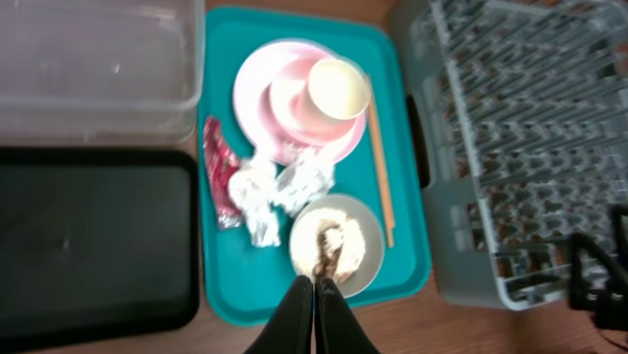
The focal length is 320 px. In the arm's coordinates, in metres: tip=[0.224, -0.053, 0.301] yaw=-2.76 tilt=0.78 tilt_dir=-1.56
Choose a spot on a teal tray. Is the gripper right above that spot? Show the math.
Teal tray: at (249, 271)
Spot straight below the gripper: (225, 269)
Error right in the image ≈ 0.028 m
Error up in the image ≈ -0.003 m
Image right, in the arm's axes = (cos(yaw), sin(yaw)) = (cos(-2.76), sin(-2.76)) = (-0.928, -0.372)
Image up, in the arm's axes = (-sin(yaw), cos(yaw)) = (0.372, -0.928)
Move = error right × image right + error up × image up = 0.028 × (-0.928, -0.372) + (-0.003) × (0.372, -0.928) = (-0.027, -0.008) m
Goal = tip + move = (0.224, -0.053) + (-0.027, -0.008) = (0.197, -0.061) m
Length of the move = √((-0.027)² + (-0.008)²) = 0.028 m
Lined up (within 0.02 m)? 0.028 ≥ 0.02, so no
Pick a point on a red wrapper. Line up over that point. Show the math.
Red wrapper: at (221, 158)
Spot straight below the gripper: (225, 269)
Error right in the image ≈ -0.016 m
Error up in the image ≈ 0.123 m
Image right, in the arm's axes = (cos(yaw), sin(yaw)) = (cos(-2.76), sin(-2.76)) = (-0.928, -0.372)
Image up, in the arm's axes = (-sin(yaw), cos(yaw)) = (0.372, -0.928)
Move = error right × image right + error up × image up = -0.016 × (-0.928, -0.372) + 0.123 × (0.372, -0.928) = (0.061, -0.108) m
Goal = tip + move = (0.224, -0.053) + (0.061, -0.108) = (0.285, -0.161) m
Length of the move = √(0.061² + (-0.108)²) = 0.124 m
Lined up already (within 0.02 m)? 0.124 ≥ 0.02, so no
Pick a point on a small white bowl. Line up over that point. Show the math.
Small white bowl: at (340, 202)
Spot straight below the gripper: (225, 269)
Error right in the image ≈ 0.132 m
Error up in the image ≈ 0.083 m
Image right, in the arm's axes = (cos(yaw), sin(yaw)) = (cos(-2.76), sin(-2.76)) = (-0.928, -0.372)
Image up, in the arm's axes = (-sin(yaw), cos(yaw)) = (0.372, -0.928)
Move = error right × image right + error up × image up = 0.132 × (-0.928, -0.372) + 0.083 × (0.372, -0.928) = (-0.092, -0.126) m
Goal = tip + move = (0.224, -0.053) + (-0.092, -0.126) = (0.132, -0.179) m
Length of the move = √((-0.092)² + (-0.126)²) = 0.156 m
Lined up already (within 0.02 m)? 0.156 ≥ 0.02, so no
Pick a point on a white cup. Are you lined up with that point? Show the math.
White cup: at (335, 98)
Spot straight below the gripper: (225, 269)
Error right in the image ≈ 0.100 m
Error up in the image ≈ 0.189 m
Image right, in the arm's axes = (cos(yaw), sin(yaw)) = (cos(-2.76), sin(-2.76)) = (-0.928, -0.372)
Image up, in the arm's axes = (-sin(yaw), cos(yaw)) = (0.372, -0.928)
Move = error right × image right + error up × image up = 0.100 × (-0.928, -0.372) + 0.189 × (0.372, -0.928) = (-0.022, -0.213) m
Goal = tip + move = (0.224, -0.053) + (-0.022, -0.213) = (0.202, -0.266) m
Length of the move = √((-0.022)² + (-0.213)²) = 0.214 m
Lined up (within 0.02 m)? 0.214 ≥ 0.02, so no
